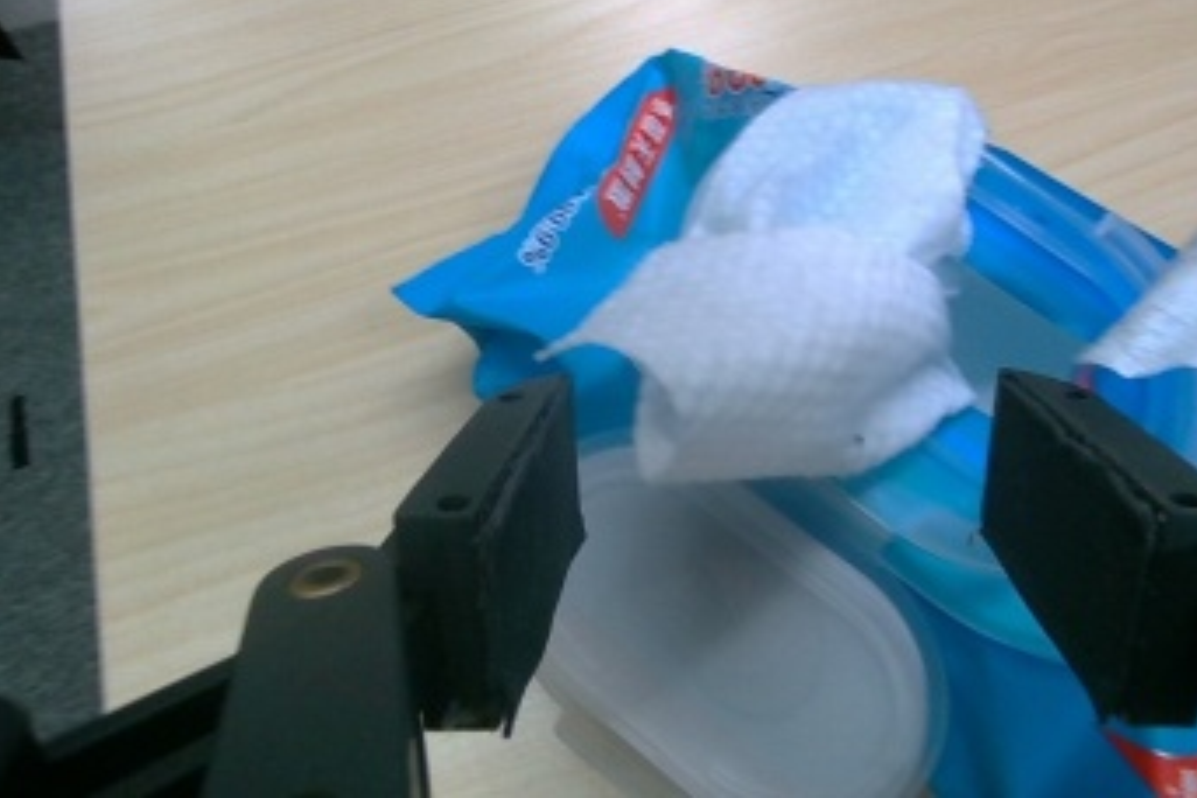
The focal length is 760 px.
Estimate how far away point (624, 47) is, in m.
0.273
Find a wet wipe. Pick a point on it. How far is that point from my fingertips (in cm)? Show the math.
Where the fingertips would meet: pixel (775, 428), depth ≈ 11.4 cm
Wet wipe: pixel (792, 316), depth ≈ 10.5 cm
Ahead = object depth − fingertip depth = 10.5 − 11.4 = -0.9 cm
Right of the fingertips ≈ 0.2 cm
Down from the fingertips ≈ -1.6 cm
Total distance = √(ahead² + right² + down²) = √((-0.9)² + 0.2² + (-1.6)²) = 1.8 cm
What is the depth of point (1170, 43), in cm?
29.5
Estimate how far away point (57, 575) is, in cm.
80.8
